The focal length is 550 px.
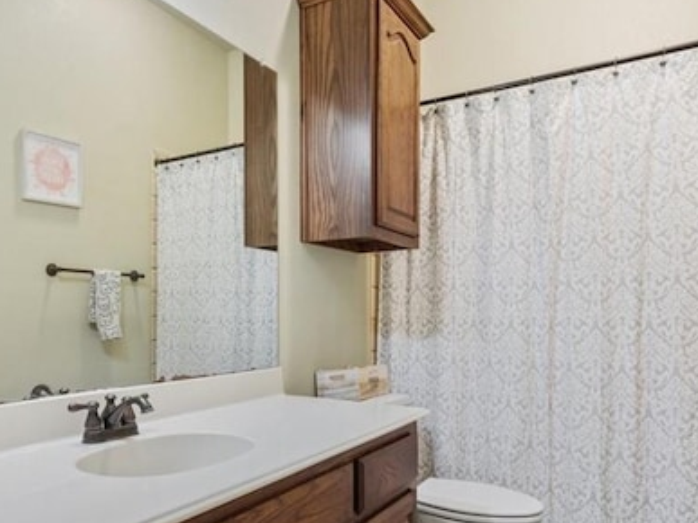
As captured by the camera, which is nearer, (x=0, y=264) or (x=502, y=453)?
(x=0, y=264)

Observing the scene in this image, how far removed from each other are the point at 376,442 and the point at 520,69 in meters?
2.20

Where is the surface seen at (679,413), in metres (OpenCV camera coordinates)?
(1.21, 0.58, 2.19)

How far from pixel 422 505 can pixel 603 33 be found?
7.37 ft

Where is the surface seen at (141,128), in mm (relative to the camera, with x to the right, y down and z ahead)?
(-558, -352, 1432)

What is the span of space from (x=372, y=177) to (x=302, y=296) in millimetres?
489

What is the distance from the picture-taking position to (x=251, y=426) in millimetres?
1329

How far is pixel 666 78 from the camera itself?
2.32 meters

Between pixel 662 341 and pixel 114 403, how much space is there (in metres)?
2.01

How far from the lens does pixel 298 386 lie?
196 cm

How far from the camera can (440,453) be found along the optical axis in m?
2.53

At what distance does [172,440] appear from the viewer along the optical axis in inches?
47.2

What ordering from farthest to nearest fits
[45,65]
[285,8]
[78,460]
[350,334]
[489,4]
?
[489,4]
[350,334]
[285,8]
[45,65]
[78,460]

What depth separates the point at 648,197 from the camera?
232 cm

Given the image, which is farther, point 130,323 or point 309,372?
point 309,372

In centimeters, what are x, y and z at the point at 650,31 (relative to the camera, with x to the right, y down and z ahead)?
(129, -99, 268)

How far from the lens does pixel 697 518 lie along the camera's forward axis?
214cm

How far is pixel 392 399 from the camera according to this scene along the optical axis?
86.1 inches

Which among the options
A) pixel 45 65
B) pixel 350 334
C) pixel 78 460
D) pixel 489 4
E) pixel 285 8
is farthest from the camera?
pixel 489 4

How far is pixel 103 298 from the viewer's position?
1.28m

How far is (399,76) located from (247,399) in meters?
1.31

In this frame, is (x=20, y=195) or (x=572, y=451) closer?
(x=20, y=195)

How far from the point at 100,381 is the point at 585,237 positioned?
1.96m
